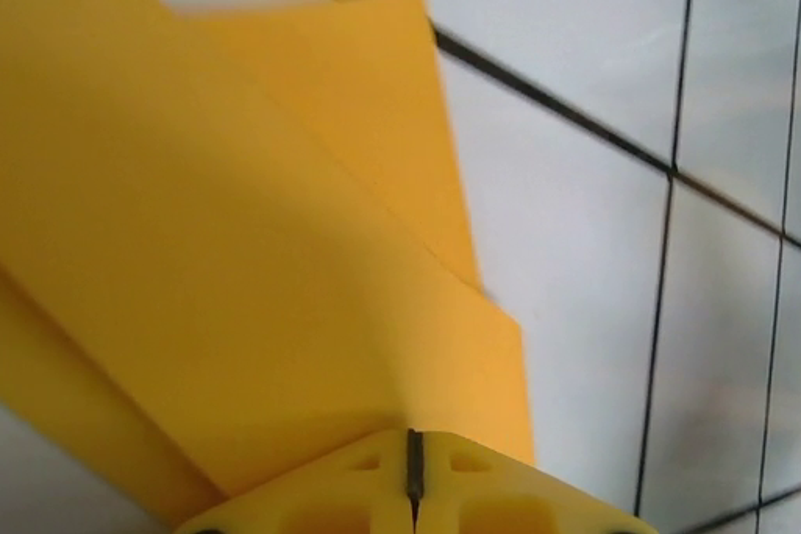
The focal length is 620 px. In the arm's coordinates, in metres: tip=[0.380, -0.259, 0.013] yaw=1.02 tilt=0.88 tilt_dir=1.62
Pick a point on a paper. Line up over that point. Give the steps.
Paper: at (222, 250)
Going straight down, the gripper lands at: (393, 454)
Error right in the image ~ -0.032 m
Error up in the image ~ 0.033 m
Image right, in the arm's axes = (cos(yaw), sin(yaw)) = (cos(1.02), sin(1.02)) = (0.523, 0.852)
Image up, in the arm's axes = (-sin(yaw), cos(yaw)) = (-0.852, 0.523)
Move = error right * image right + error up * image up = -0.032 * (0.523, 0.852) + 0.033 * (-0.852, 0.523) = (-0.045, -0.010) m
Goal = tip + move = (0.380, -0.259) + (-0.045, -0.010) = (0.335, -0.269) m
Distance to move = sqrt((-0.045)**2 + (-0.010)**2) = 0.046 m
Lined up already (within 0.02 m)? 0.046 >= 0.02, so no
